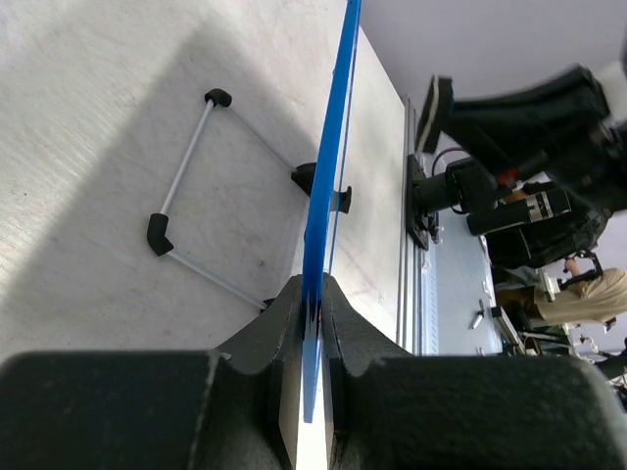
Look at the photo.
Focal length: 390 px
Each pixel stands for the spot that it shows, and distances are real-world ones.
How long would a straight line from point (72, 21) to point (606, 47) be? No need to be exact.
approximately 0.92 metres
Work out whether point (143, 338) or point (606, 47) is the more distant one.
point (606, 47)
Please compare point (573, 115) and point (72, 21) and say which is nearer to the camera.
point (72, 21)
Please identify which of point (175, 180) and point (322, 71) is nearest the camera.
point (175, 180)
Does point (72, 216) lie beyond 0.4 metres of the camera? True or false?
false
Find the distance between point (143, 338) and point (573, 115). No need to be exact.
approximately 0.36 metres
